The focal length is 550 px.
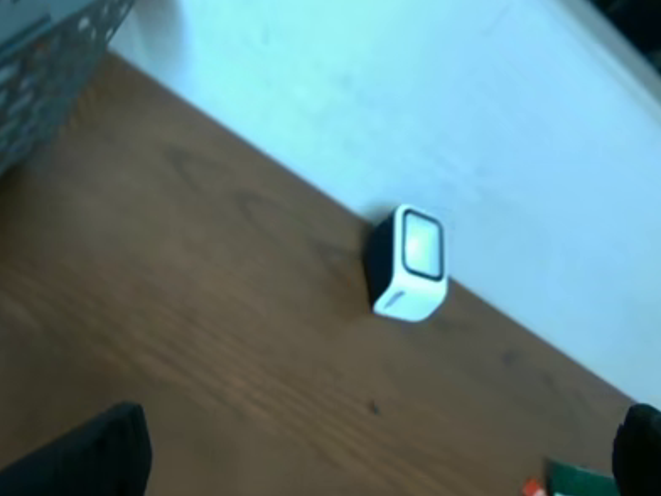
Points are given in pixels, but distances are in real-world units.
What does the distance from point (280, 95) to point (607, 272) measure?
52.2 centimetres

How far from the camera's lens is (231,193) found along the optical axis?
25.26 inches

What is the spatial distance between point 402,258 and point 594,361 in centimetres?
48.5

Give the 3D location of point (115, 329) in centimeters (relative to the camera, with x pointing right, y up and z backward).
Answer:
(-17.5, -6.7, -46.7)

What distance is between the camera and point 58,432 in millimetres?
400

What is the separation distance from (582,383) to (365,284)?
0.450 metres

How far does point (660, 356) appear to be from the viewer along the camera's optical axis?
0.868 m

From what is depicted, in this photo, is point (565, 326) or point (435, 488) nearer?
point (435, 488)

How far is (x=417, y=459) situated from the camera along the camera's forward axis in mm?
574

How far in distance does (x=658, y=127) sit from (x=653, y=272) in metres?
0.243

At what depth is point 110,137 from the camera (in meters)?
0.582

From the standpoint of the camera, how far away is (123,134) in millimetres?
596

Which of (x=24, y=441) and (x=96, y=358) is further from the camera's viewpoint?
(x=96, y=358)

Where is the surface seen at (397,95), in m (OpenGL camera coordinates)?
(0.079, 0.179, -0.637)

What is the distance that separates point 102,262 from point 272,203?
227mm

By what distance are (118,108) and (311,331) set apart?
318 mm

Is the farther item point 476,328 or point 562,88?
point 476,328

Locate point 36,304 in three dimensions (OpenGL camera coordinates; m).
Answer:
(-0.226, -0.043, -0.443)

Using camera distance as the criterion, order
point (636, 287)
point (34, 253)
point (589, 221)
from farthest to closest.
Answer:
1. point (636, 287)
2. point (589, 221)
3. point (34, 253)

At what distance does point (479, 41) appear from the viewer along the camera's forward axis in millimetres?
579

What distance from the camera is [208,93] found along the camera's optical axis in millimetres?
677

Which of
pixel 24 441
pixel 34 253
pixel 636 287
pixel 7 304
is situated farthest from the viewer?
pixel 636 287

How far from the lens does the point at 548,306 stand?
2.716 ft
